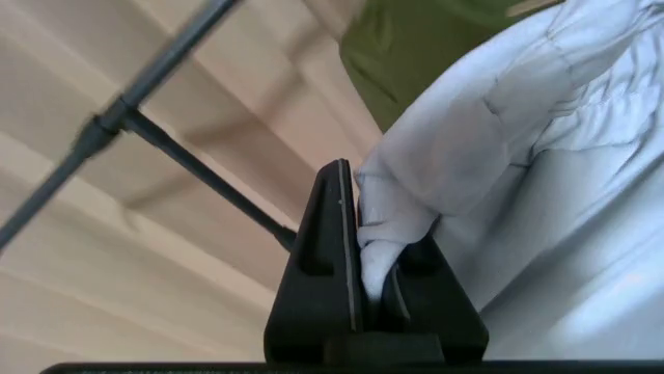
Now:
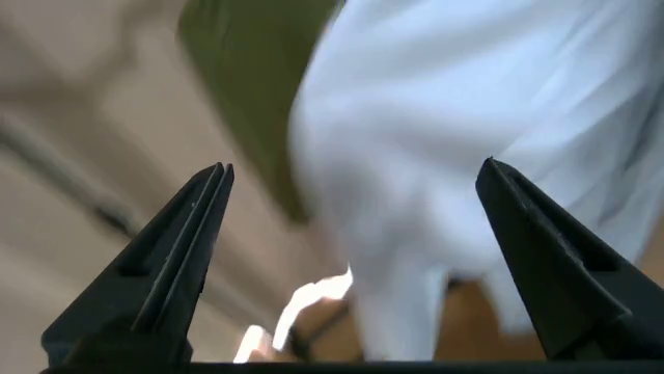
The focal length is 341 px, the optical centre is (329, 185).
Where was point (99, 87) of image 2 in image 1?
[272, 114]
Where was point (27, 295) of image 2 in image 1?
[230, 287]
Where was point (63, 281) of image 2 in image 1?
[254, 280]
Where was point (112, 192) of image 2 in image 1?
[287, 207]
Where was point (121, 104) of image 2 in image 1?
[291, 126]
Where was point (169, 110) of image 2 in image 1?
[331, 126]
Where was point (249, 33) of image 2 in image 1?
[413, 42]
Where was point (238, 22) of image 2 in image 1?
[401, 32]
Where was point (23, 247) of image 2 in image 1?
[226, 253]
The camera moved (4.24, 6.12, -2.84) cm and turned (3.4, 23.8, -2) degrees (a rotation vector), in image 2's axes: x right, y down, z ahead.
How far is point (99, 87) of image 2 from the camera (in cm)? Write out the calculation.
Same point in image 1: (272, 114)
Lens distortion: small
Corrected for the turn = (272, 114) rotated by (-3.4, -23.8, 2) degrees = (110, 120)
Shift in y = 120 − 87 = 33 px
Pixels from centre = 120 − 185 = -65 px
Depth = (focal length × move down − pixels from centre × move ahead) ÷ shift = (341 × 6.12 − (-65) × (-2.84)) ÷ 33 = (2086.92 − 184.6) ÷ 33 = 1902.32 ÷ 33 = 57.6 cm
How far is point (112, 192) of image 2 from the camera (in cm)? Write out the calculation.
Same point in image 1: (287, 207)
Lens distortion: small
Corrected for the turn = (287, 207) rotated by (-3.4, -23.8, 2) degrees = (123, 228)
Shift in y = 228 − 192 = 36 px
Pixels from centre = 228 − 185 = 43 px
Depth = (focal length × move down − pixels from centre × move ahead) ÷ shift = (341 × 6.12 − 43 × (-2.84)) ÷ 36 = (2086.92 − (-122.12)) ÷ 36 = 2209.04 ÷ 36 = 61.4 cm
